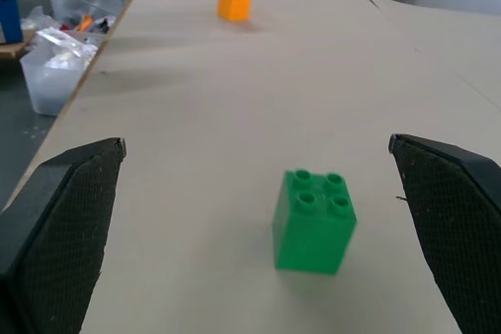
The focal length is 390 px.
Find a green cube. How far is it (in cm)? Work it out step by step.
Pixel: (314, 219)
Edge pixels: (308, 271), (320, 174)
Apparent span = √((320 − 308)² + (271 − 174)²) = 98 px
Actual span ≈ 4.7 cm
Depth = focal length × actual span / apparent span = 390 × 4.7 / 98 = 18.7 cm
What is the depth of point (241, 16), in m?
0.51
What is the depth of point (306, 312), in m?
0.17
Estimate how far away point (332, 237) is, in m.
0.18
